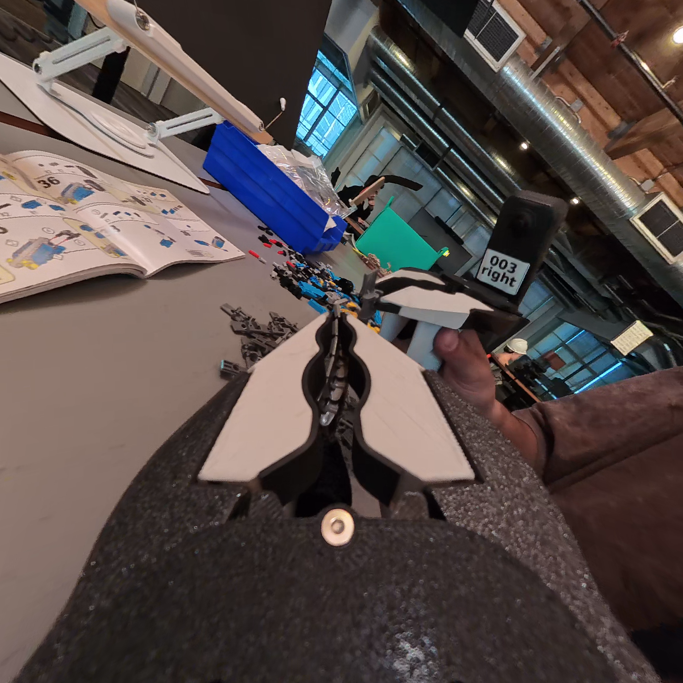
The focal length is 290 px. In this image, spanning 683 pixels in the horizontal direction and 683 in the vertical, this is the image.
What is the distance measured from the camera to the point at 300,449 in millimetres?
69

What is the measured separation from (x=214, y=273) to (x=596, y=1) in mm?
3870

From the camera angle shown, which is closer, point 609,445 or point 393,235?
point 609,445

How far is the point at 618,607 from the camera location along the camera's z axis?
0.239 meters

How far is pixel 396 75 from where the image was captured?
475.0cm

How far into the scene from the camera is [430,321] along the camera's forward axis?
176 millimetres

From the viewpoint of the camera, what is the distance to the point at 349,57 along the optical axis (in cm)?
459.3

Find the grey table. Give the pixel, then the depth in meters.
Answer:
[111, 369], 0.155 meters

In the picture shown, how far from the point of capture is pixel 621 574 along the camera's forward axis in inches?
9.78

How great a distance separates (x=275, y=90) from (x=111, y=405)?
526mm

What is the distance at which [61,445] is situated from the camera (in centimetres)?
11.8

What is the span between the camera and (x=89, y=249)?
0.180 metres

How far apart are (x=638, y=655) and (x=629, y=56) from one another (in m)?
3.666

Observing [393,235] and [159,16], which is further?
[393,235]

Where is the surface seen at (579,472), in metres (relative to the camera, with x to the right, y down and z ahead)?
(0.284, 0.157, 0.342)

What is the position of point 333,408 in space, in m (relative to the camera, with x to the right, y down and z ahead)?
(-0.004, 0.029, 0.126)

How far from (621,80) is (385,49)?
3339 mm

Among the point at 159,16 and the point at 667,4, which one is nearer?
the point at 159,16
